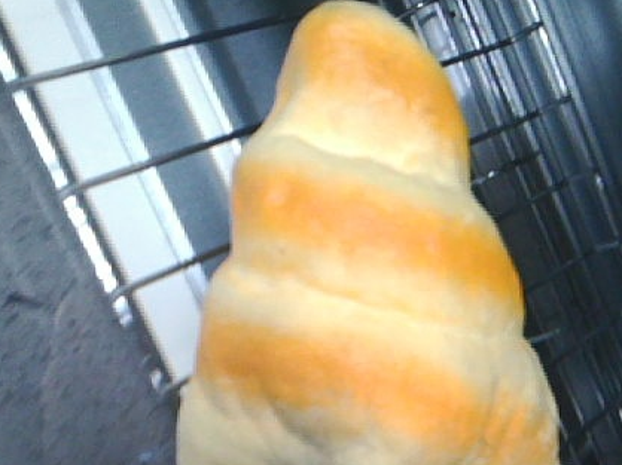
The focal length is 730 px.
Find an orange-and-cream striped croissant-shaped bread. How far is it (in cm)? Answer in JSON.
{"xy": [365, 364], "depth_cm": 10.9}
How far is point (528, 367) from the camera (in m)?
0.13
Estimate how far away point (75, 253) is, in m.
0.23
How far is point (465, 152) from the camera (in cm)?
13.7
